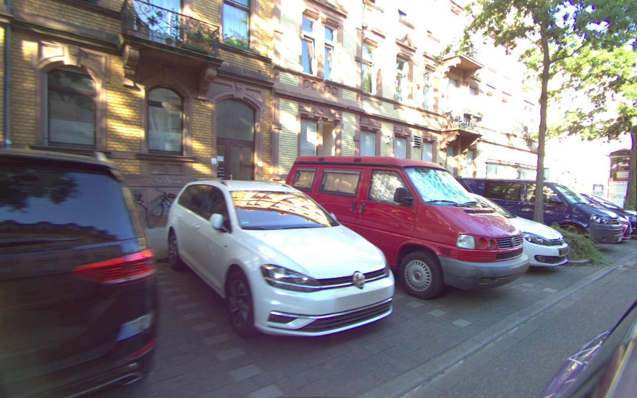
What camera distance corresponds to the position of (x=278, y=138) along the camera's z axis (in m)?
11.4

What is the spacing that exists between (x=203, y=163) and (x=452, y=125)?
1391 centimetres

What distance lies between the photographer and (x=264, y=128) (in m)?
11.3

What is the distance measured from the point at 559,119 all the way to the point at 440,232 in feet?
65.8

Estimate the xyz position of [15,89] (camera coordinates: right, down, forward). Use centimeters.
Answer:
(-668, -227, 736)

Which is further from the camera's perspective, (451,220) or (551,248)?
(551,248)

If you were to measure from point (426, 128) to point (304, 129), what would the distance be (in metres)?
7.86

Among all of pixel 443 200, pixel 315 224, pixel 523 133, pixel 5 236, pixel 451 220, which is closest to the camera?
pixel 5 236

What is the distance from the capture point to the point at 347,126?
13.5m

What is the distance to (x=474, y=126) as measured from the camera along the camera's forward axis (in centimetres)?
2017

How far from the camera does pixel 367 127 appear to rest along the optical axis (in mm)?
14540

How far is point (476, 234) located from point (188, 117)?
333 inches

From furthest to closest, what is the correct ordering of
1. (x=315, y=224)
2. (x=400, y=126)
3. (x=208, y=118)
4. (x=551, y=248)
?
(x=400, y=126), (x=208, y=118), (x=551, y=248), (x=315, y=224)

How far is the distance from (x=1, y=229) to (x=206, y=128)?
28.7 feet

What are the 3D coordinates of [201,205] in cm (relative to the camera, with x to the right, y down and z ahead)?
(-158, 13, 460)

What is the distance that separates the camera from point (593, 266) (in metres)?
6.94

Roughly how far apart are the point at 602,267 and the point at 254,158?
31.3ft

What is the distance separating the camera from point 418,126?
16.7 m

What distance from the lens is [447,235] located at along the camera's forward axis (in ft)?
14.1

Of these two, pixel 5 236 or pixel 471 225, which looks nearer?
pixel 5 236

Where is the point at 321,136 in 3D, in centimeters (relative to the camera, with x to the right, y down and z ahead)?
(27, -217, 1266)

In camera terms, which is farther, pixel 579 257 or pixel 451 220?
pixel 579 257

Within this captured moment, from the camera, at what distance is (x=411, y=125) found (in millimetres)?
16378
